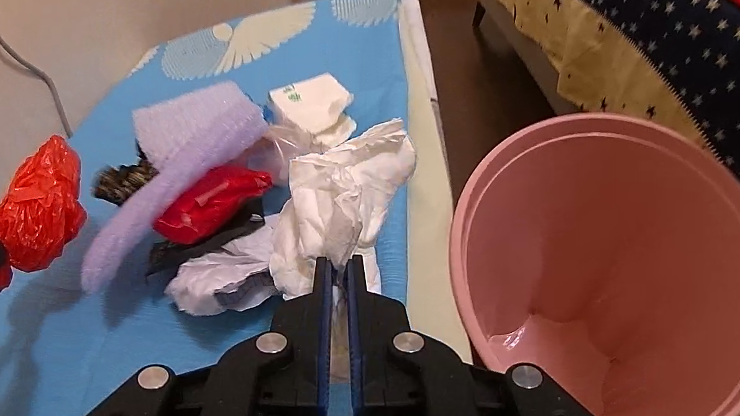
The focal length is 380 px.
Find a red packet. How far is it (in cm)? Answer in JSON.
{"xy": [207, 202], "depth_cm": 19.1}
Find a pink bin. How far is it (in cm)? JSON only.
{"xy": [649, 229], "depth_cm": 25.8}
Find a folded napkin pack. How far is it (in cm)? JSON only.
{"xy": [310, 96], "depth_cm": 31.4}
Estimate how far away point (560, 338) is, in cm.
37.3
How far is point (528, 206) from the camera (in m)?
0.290
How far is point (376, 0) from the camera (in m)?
0.487
